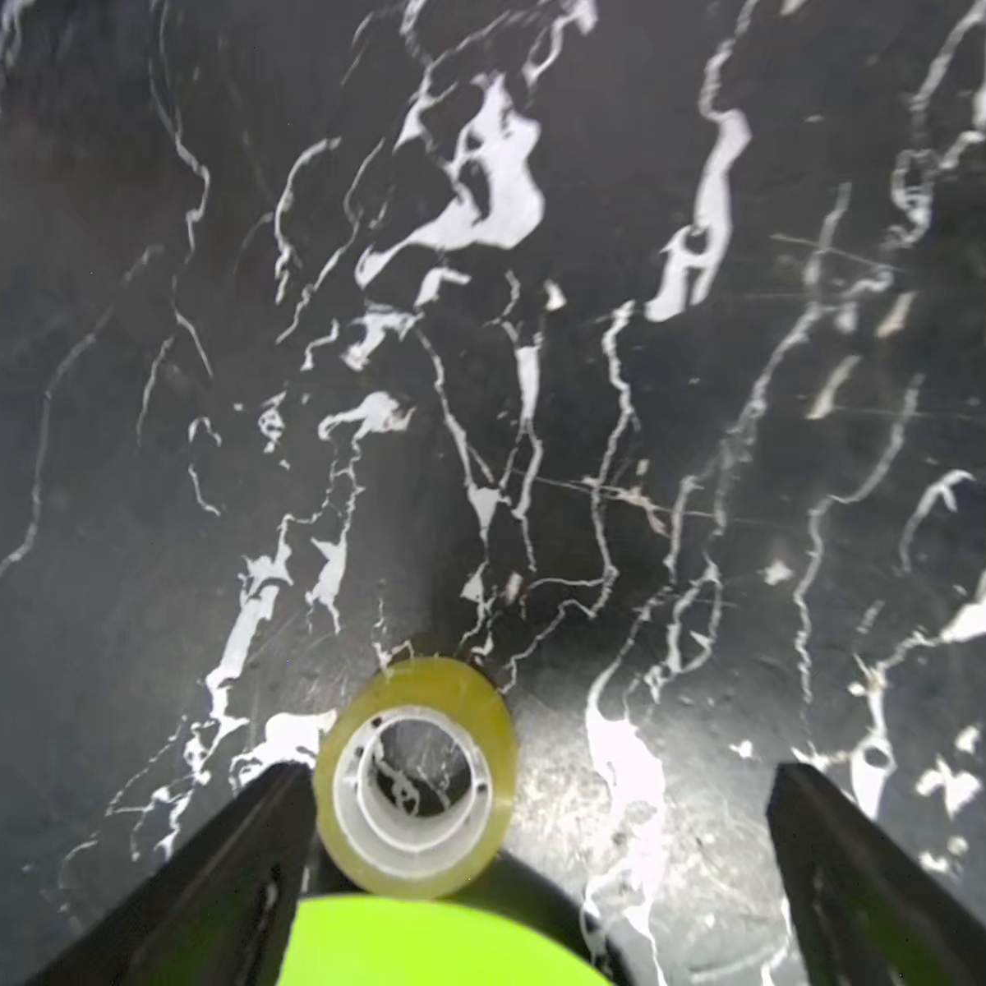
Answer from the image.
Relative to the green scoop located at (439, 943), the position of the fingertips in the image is higher.
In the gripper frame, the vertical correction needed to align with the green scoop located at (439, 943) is 6cm down.
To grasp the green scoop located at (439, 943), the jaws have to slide left.
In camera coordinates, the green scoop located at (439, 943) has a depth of 13cm.
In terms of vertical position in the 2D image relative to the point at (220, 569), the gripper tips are further down.
